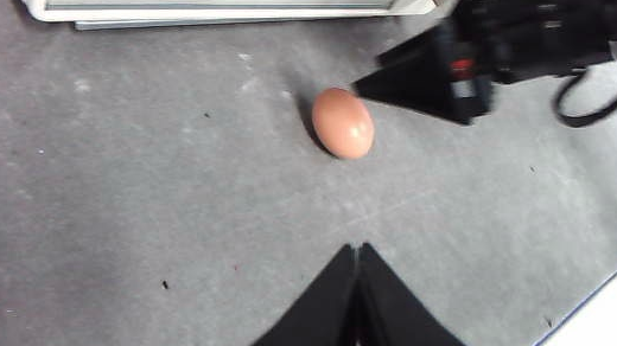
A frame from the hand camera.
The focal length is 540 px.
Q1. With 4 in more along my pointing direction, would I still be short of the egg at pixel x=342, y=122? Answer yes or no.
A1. yes

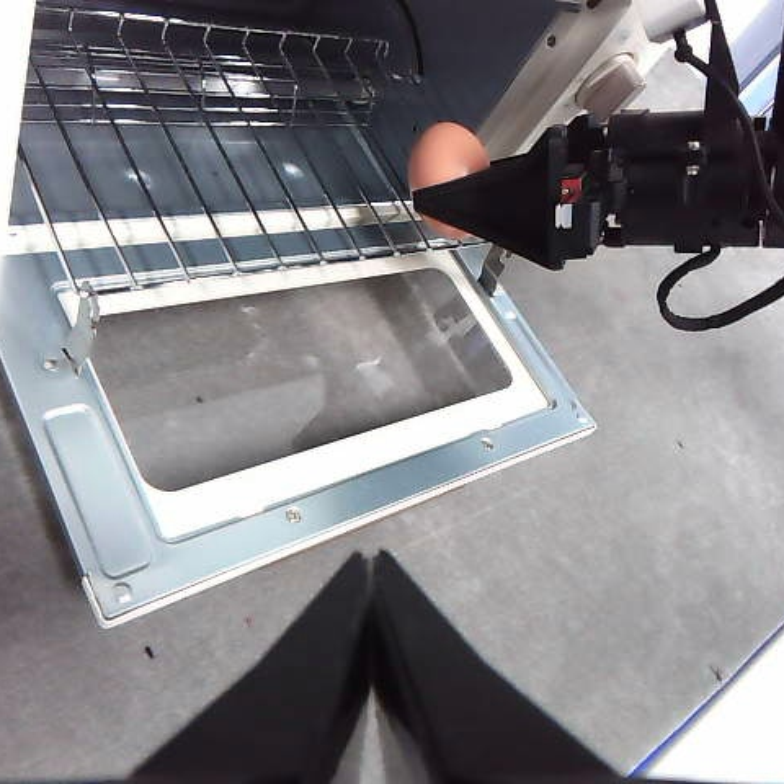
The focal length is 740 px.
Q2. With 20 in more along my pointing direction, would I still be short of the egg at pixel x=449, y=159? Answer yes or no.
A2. no

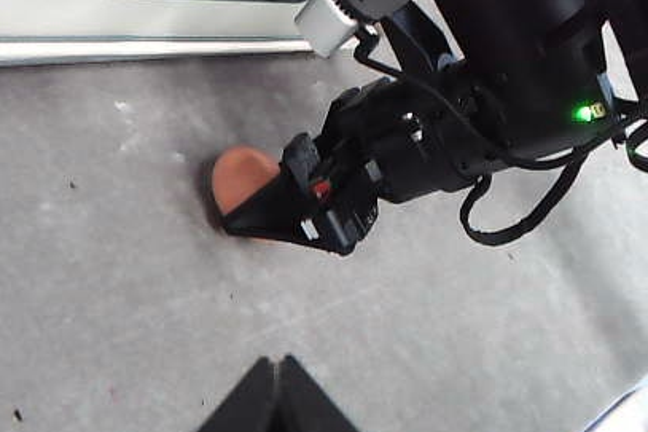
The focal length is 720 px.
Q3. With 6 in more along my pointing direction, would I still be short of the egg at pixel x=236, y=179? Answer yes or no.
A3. yes

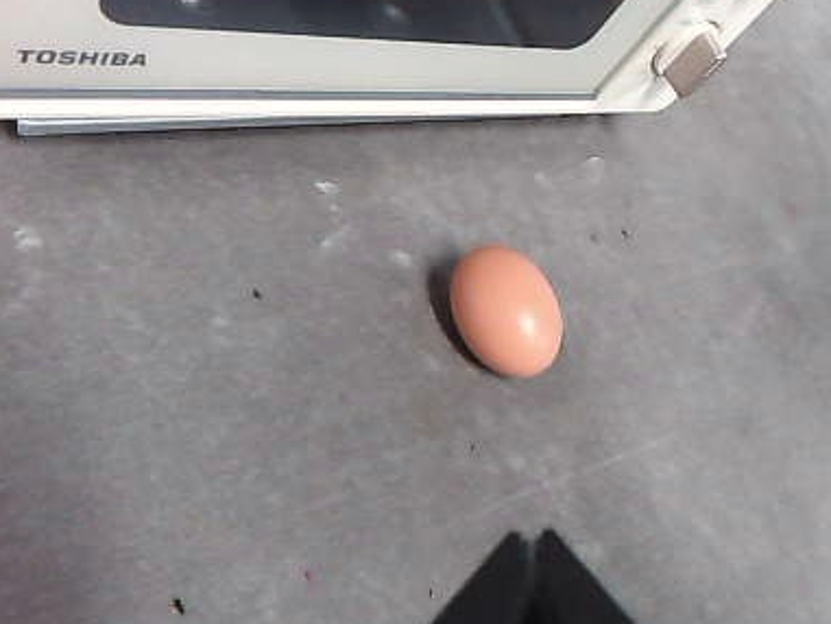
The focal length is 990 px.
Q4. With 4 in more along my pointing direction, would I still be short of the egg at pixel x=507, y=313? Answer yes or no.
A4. yes

